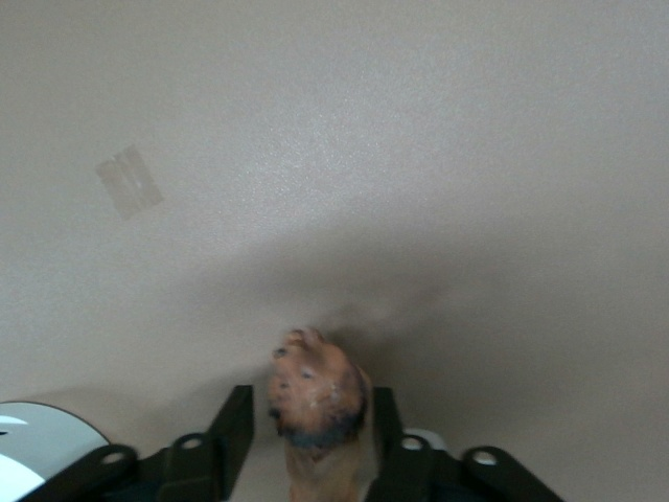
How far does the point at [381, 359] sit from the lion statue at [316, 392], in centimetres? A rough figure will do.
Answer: around 7cm
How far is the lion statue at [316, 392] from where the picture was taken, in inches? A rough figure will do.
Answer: around 5in
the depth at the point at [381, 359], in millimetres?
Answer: around 195mm
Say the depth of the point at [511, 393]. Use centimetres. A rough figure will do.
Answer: around 20cm
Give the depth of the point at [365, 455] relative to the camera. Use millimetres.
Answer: around 199mm
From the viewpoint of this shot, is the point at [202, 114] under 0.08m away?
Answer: nope
